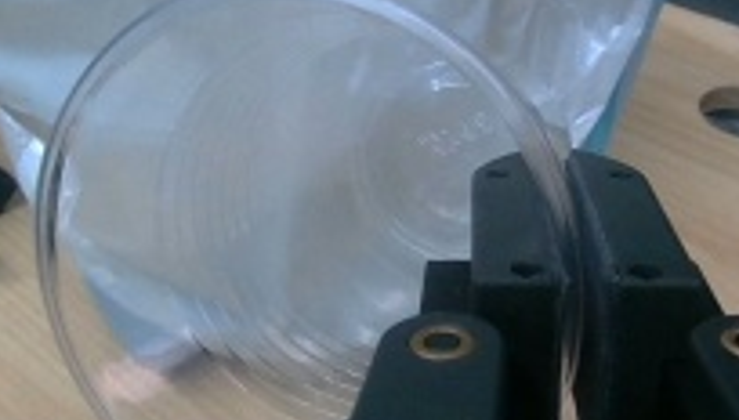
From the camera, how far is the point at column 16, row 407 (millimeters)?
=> 336mm
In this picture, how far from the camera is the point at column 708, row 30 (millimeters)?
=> 490mm
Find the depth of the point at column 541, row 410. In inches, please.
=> 3.2in
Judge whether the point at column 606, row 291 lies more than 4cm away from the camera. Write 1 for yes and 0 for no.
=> 1
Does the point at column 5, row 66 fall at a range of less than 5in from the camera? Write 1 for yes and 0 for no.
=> 0
